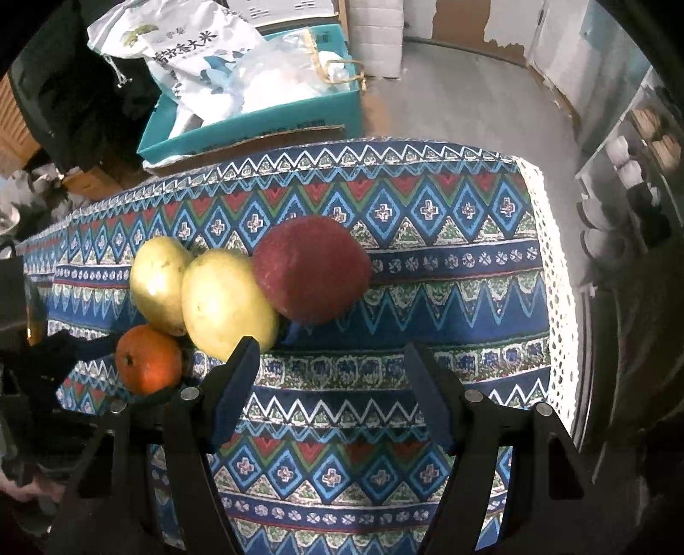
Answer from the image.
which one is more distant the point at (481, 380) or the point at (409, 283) point at (409, 283)
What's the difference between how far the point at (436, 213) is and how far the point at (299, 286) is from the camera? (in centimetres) 5.1
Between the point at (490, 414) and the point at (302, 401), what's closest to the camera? point at (490, 414)
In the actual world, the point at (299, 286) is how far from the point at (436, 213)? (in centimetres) 12.3
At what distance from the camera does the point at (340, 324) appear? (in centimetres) 19.2
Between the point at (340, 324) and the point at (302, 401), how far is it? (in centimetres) 6.5
